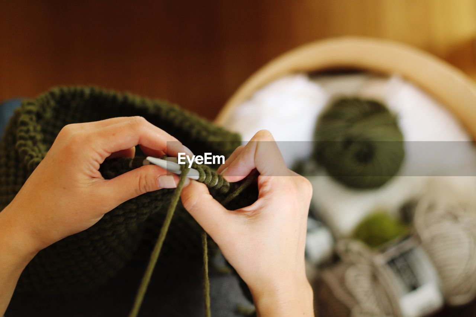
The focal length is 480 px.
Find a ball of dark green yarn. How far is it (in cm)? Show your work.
Pixel: (359, 142)
Endpoints: (329, 107), (389, 179)
Size in the image = √((389 − 329)² + (179 − 107)²) = 94 px
Actual size ≈ 10.2 cm
Distance from the camera = focal length × actual size ÷ size in the image = 480 × 10.2 ÷ 94 = 52.1 cm
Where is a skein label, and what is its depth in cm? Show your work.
Pixel: (411, 278)
Endpoints: (394, 244), (429, 313)
Size in the image = √((429 − 394)² + (313 − 244)²) = 77 px
Actual size ≈ 7.6 cm
Distance from the camera = focal length × actual size ÷ size in the image = 480 × 7.6 ÷ 77 = 47.4 cm
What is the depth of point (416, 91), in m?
0.551
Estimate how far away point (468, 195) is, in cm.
51.4
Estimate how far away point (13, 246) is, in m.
0.278
